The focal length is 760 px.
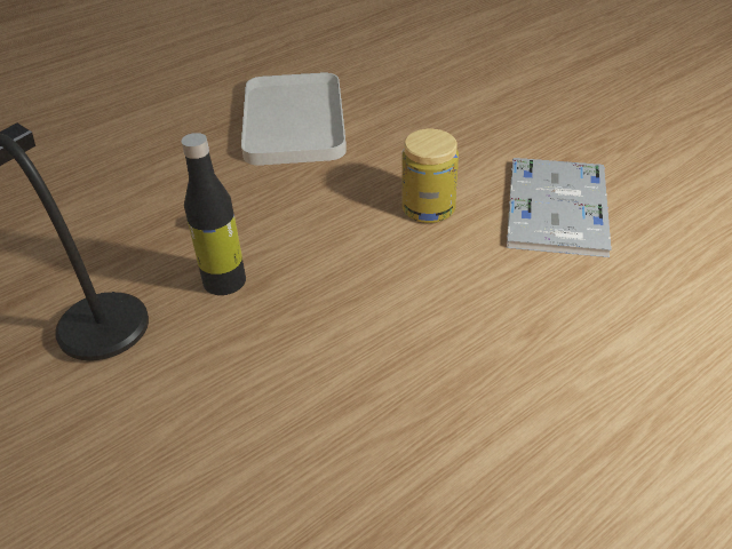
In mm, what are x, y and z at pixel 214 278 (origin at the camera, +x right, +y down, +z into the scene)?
(-204, 5, 1030)

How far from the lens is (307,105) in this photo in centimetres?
141.6

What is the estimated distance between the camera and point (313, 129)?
53.29 inches

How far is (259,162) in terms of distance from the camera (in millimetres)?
1279

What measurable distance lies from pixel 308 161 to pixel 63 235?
1.590 feet

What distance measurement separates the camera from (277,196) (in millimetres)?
1216

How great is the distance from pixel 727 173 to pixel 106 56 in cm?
122.1

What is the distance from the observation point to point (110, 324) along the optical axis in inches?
39.06

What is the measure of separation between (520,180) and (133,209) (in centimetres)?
61.3

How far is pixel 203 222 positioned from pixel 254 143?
39.6cm

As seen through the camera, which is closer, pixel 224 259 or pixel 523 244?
pixel 224 259

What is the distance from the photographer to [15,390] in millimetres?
939

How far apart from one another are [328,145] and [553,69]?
0.51 metres

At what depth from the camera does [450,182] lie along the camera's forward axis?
1108 millimetres

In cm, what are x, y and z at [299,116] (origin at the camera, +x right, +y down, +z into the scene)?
(-12.2, -28.9, 139.0)

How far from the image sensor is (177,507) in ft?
2.67

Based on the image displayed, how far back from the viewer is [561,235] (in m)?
1.10

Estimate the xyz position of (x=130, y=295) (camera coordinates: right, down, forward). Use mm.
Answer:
(-316, 28, 1032)

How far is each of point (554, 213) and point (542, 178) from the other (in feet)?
0.29
